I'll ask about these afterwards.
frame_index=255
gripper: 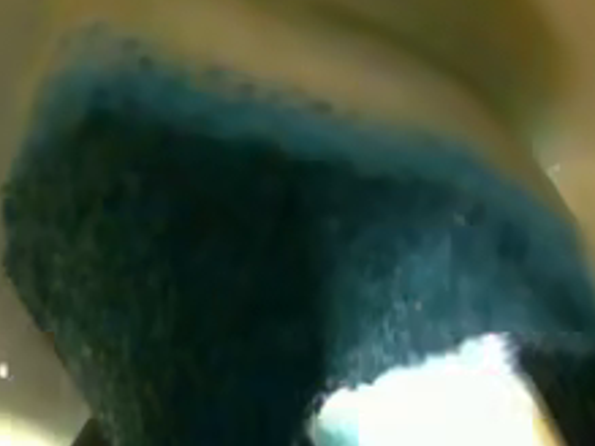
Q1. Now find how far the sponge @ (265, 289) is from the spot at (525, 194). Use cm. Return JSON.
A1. {"value_cm": 2.7}

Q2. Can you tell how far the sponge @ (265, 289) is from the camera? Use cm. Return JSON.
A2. {"value_cm": 7.5}

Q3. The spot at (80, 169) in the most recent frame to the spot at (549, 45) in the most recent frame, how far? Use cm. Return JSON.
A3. {"value_cm": 4.7}

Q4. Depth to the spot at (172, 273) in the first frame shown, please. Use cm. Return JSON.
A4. {"value_cm": 7.2}

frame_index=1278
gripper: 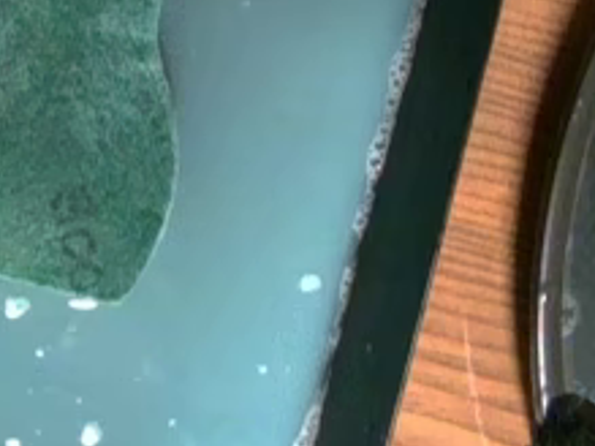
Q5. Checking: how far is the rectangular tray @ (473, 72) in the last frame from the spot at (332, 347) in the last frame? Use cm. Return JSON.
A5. {"value_cm": 8.9}

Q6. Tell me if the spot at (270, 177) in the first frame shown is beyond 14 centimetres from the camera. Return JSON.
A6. {"value": false}

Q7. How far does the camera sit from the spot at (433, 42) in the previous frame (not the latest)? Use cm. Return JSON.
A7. {"value_cm": 8.6}

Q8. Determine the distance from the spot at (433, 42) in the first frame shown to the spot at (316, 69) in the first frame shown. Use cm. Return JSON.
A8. {"value_cm": 1.6}

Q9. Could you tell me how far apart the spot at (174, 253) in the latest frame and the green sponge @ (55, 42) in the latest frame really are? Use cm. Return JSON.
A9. {"value_cm": 6.9}

